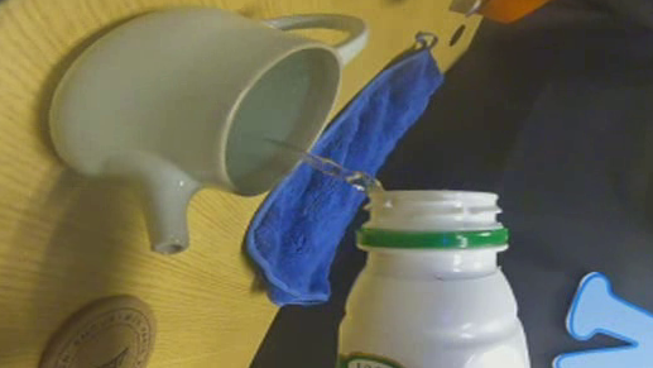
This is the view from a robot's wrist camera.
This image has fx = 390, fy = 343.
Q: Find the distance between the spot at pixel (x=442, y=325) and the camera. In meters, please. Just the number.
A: 0.080
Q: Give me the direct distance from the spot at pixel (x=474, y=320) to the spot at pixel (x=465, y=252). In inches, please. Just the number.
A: 0.7
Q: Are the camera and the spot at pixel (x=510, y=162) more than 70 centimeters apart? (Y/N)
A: N.
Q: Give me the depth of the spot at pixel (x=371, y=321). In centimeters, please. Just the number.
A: 8.8
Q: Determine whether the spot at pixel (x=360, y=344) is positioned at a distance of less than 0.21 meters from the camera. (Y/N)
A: Y.
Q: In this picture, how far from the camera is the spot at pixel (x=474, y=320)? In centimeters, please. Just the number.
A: 8.0
